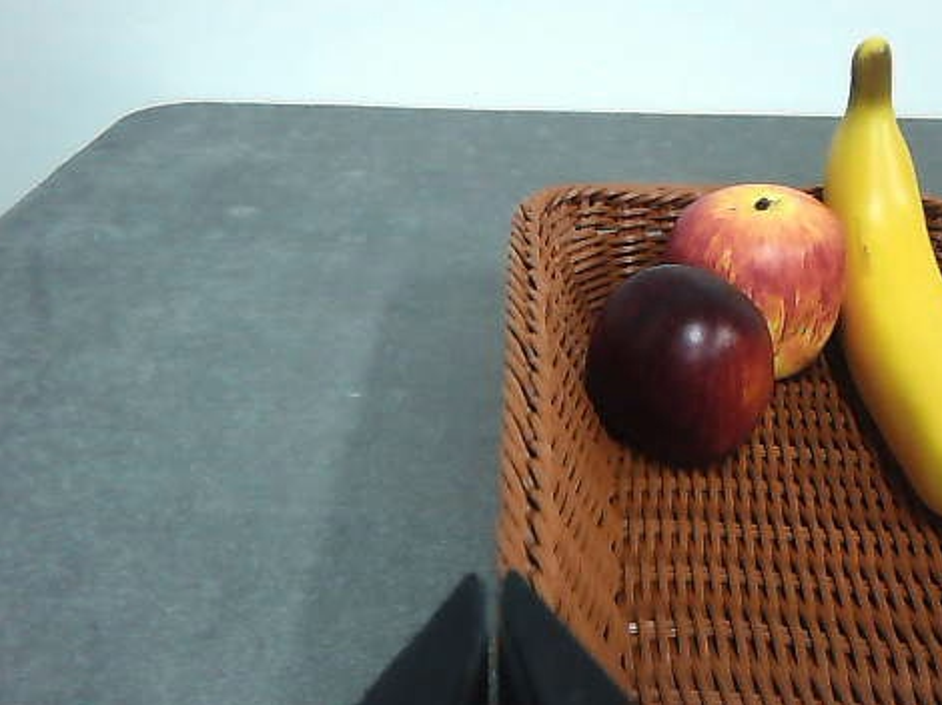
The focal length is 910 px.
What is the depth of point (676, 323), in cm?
29.5
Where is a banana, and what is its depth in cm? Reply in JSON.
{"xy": [920, 329], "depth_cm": 32.3}
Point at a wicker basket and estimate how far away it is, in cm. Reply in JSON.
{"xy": [600, 583], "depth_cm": 25.8}
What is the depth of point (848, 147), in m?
0.36
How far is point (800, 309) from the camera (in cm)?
33.6
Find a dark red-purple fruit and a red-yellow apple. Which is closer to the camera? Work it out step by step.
Dark red-purple fruit: at (680, 361), depth ≈ 29.3 cm
Red-yellow apple: at (764, 261), depth ≈ 33.1 cm
Comparison: 29.3 < 33.1
Closer: dark red-purple fruit
